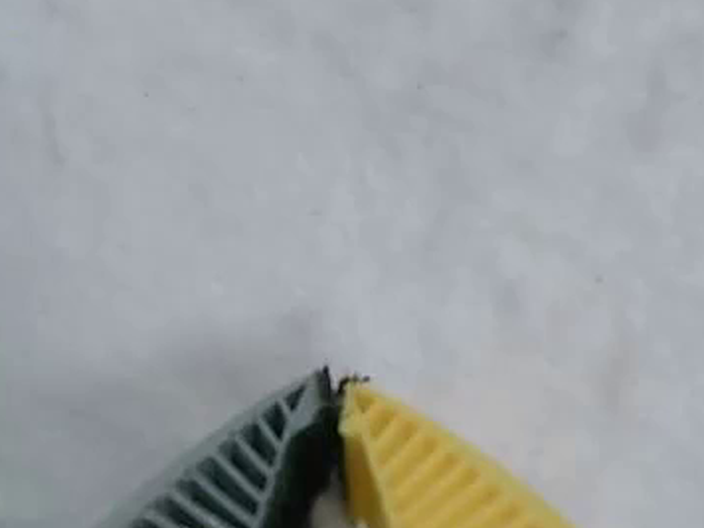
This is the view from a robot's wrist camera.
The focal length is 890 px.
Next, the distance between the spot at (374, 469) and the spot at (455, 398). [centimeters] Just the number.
3

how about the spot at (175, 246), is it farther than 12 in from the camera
no

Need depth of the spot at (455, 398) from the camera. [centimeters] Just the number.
14

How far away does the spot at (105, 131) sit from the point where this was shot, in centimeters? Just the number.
16

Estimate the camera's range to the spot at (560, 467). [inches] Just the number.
5

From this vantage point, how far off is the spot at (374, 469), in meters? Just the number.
0.11

